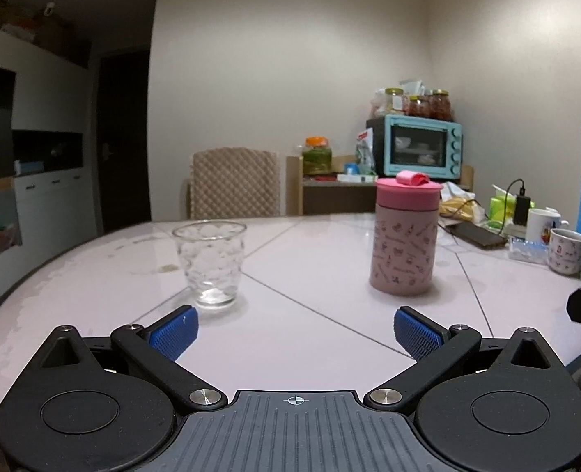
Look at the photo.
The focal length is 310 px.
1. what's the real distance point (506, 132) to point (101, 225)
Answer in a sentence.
Taking depth into account, point (506, 132) and point (101, 225) are 3.25 metres apart.
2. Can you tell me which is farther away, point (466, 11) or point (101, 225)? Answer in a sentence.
In terms of distance to the camera, between point (466, 11) and point (101, 225) the larger belongs to point (101, 225).
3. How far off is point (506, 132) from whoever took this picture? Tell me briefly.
Point (506, 132) appears at a camera distance of 1.11 metres.
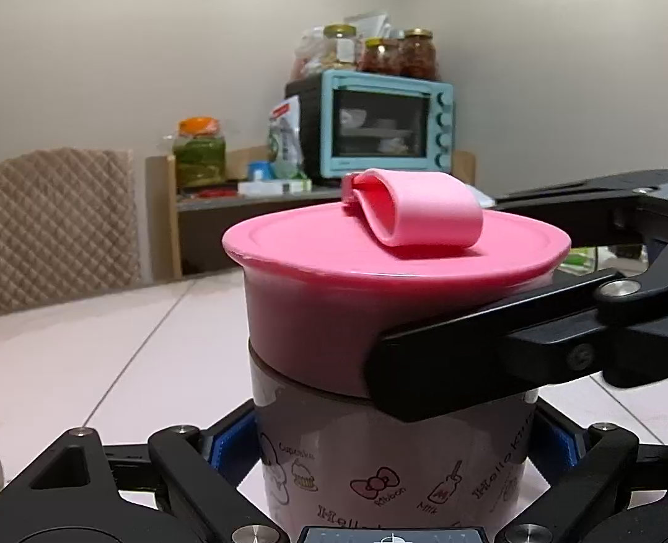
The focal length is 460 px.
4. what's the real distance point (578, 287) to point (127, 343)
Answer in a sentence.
Taking depth into account, point (578, 287) and point (127, 343) are 0.38 metres apart.
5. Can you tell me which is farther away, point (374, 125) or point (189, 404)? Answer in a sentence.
In terms of distance to the camera, between point (374, 125) and point (189, 404) the larger belongs to point (374, 125).
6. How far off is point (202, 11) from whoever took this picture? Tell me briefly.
Point (202, 11) appears at a camera distance of 1.15 metres.
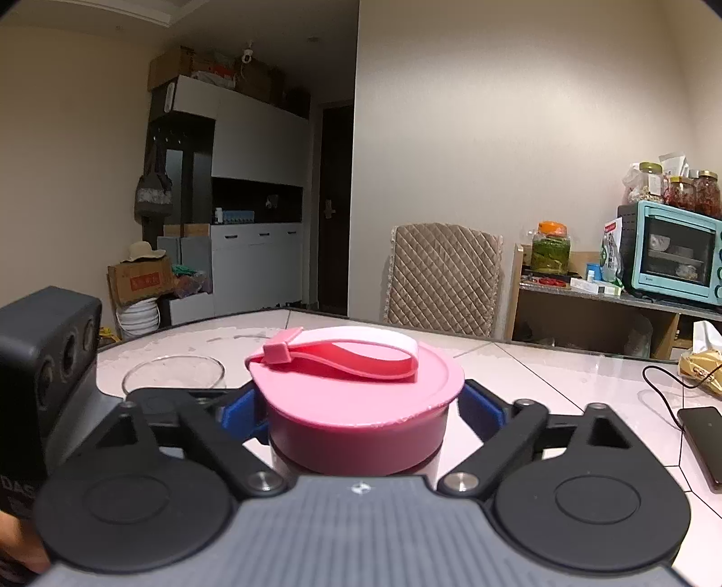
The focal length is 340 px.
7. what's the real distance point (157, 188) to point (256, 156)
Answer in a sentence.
Taking depth into account, point (157, 188) and point (256, 156) are 0.84 metres apart.
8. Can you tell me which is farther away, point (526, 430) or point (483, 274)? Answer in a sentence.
In terms of distance to the camera, between point (526, 430) and point (483, 274) the larger belongs to point (483, 274).
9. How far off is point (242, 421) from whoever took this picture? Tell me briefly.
Point (242, 421) appears at a camera distance of 0.10 metres.
